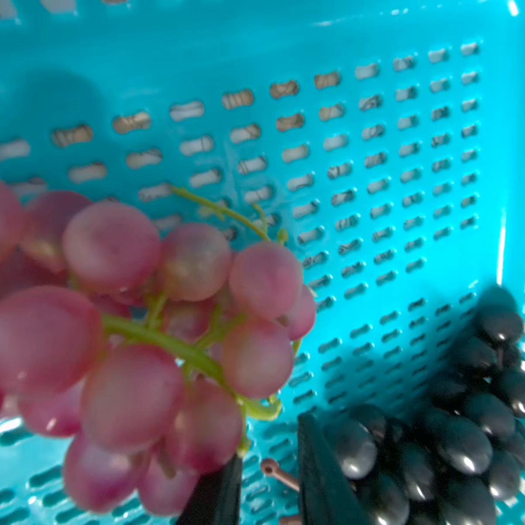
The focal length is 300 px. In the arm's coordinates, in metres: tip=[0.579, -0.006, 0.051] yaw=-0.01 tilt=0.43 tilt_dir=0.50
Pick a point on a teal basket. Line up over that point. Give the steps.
Teal basket: pixel (456, 143)
Where the gripper would land: (245, 385)
Gap right in the image ≈ 0.087 m
Gap up in the image ≈ 0.085 m
Image right, in the arm's axes = (cos(yaw), sin(yaw)) = (cos(-0.01), sin(-0.01)) = (1.000, -0.010)
Image up, in the arm's axes = (-sin(yaw), cos(yaw)) = (0.010, 1.000)
Move = gap right · image right + gap up · image up = 0.087 · (1.000, -0.010) + 0.085 · (0.010, 1.000) = (0.088, 0.084) m
Target = tip + move = (0.579, -0.006) + (0.088, 0.084) = (0.667, 0.078) m
Length of the move = √(0.088² + 0.084²) = 0.122 m
Lined up to begin with (within 0.02 m)? 0.122 ≥ 0.02, so no
